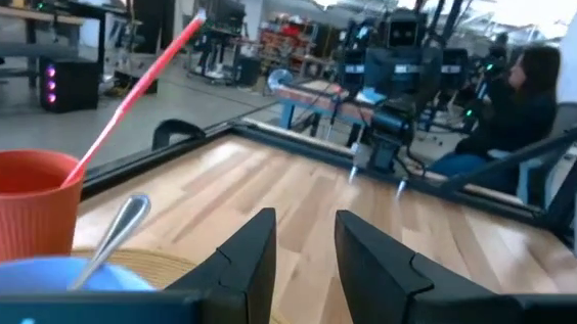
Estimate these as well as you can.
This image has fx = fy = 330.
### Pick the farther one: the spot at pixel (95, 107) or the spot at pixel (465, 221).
The spot at pixel (95, 107).

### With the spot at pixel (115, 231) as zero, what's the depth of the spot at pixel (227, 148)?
49.2 cm.

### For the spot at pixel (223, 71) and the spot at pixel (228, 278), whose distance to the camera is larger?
The spot at pixel (223, 71).

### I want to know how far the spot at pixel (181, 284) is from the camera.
6.0 cm.

